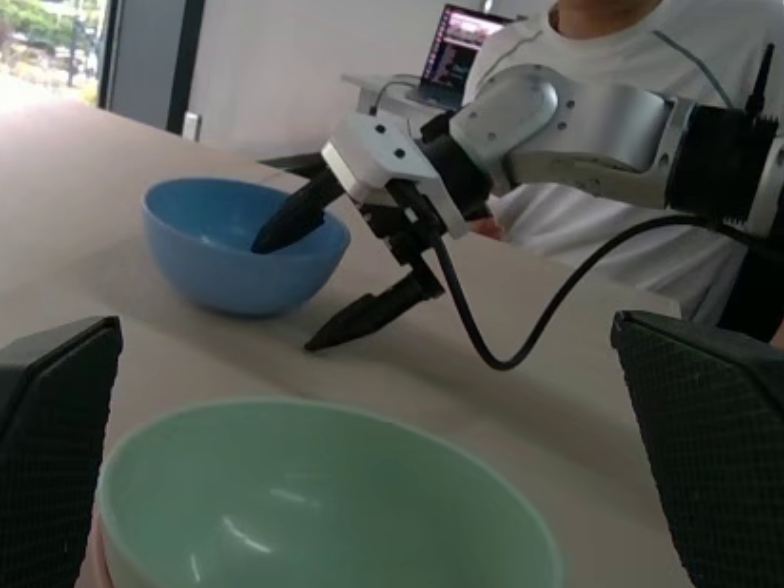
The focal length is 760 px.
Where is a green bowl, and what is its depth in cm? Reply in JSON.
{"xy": [373, 545], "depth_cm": 28.0}
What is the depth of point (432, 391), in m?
0.42
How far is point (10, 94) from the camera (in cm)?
79.7
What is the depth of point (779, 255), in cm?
35.9
